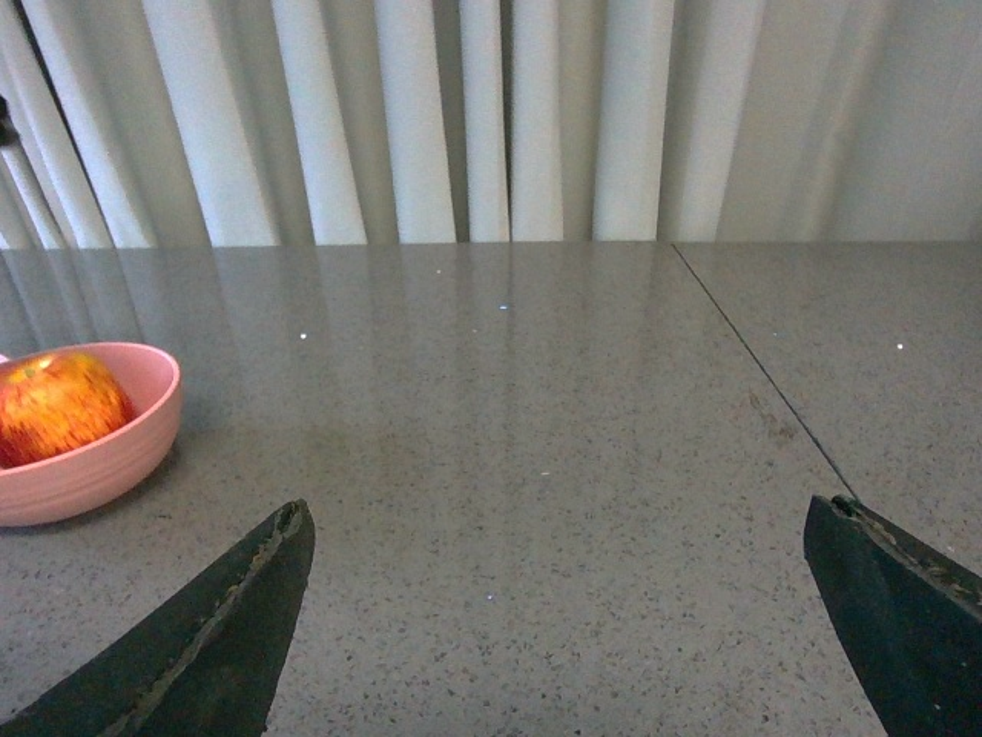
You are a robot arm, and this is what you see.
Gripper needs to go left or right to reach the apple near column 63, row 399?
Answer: left
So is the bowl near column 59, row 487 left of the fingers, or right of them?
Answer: left
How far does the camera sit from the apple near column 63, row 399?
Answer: 0.323 metres
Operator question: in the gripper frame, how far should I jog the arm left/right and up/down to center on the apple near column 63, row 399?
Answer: left by 0.237 metres; down by 0.103 metres
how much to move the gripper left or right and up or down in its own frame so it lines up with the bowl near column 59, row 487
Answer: left by 0.221 metres; down by 0.126 metres
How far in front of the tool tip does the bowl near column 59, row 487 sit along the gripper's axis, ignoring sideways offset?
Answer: 0.153 metres
